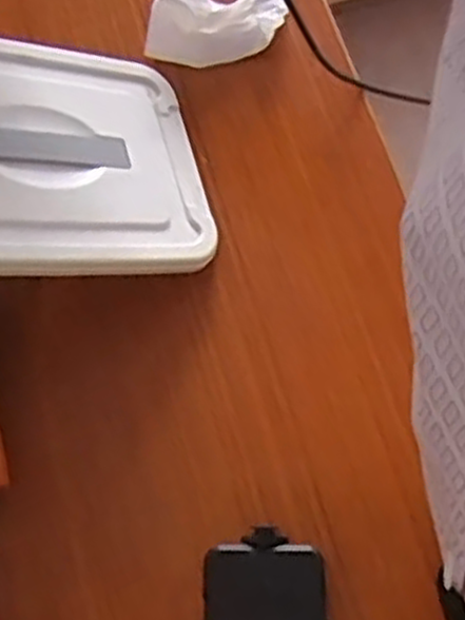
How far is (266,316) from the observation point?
59.4 centimetres

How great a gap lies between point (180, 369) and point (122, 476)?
0.262ft

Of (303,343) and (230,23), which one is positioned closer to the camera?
(303,343)

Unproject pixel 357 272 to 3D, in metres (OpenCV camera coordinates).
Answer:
(0.089, -0.027, 0.600)

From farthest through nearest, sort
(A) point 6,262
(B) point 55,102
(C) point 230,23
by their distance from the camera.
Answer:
(C) point 230,23 > (B) point 55,102 > (A) point 6,262

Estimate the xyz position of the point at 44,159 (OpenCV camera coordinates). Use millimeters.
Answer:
(-122, -98, 549)

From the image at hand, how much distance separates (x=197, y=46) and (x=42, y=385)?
0.287 m

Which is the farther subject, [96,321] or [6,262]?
[96,321]

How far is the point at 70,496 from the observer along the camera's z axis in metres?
0.577

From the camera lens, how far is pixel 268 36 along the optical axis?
65.5 cm

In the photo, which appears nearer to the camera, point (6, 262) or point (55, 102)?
point (6, 262)

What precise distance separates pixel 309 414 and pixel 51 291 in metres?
0.194

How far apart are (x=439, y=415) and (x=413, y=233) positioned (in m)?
0.079

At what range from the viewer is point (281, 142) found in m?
0.636

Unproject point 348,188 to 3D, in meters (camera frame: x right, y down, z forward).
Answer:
(0.086, -0.090, 0.620)

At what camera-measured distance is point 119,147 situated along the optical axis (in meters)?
0.591

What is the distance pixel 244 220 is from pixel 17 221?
0.168 metres

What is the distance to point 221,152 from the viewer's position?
630 millimetres

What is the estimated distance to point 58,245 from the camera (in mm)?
529

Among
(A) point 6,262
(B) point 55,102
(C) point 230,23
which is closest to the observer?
(A) point 6,262

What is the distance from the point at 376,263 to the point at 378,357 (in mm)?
70

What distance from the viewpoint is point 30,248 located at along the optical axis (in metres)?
0.517

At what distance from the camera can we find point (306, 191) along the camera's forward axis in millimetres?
620
